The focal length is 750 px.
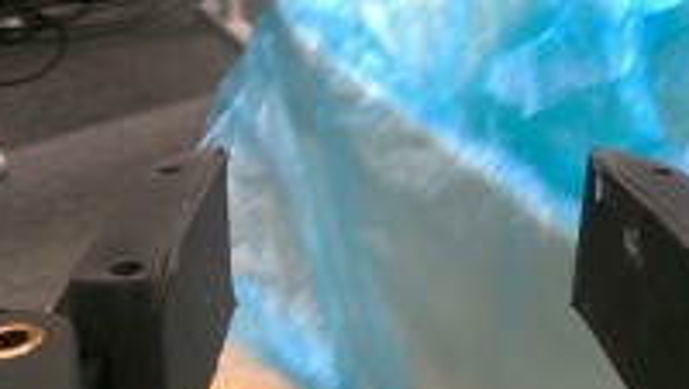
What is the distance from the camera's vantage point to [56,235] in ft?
4.586

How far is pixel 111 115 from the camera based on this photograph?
1.708m

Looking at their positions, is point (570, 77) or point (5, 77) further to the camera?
point (5, 77)

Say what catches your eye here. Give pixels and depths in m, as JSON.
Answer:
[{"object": "bag", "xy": [566, 98], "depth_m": 0.230}]

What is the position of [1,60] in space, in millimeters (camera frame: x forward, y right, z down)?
(1858, -867, -340)

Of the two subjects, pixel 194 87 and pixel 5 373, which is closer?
pixel 5 373

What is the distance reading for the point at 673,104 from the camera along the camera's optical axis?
230 millimetres

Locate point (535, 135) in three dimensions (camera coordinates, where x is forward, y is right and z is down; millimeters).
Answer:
(234, 59, -18)

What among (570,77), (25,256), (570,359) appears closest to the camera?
(570,359)

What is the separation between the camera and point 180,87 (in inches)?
71.80

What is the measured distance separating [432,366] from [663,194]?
0.249ft

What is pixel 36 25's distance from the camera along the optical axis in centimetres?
199.3

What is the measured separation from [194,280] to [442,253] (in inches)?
2.94

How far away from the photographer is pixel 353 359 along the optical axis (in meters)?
0.162

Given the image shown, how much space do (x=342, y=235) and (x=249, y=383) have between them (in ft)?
1.017

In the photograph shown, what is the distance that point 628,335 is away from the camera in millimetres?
89

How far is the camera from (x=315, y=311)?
168mm

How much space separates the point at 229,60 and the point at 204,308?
1.905 m
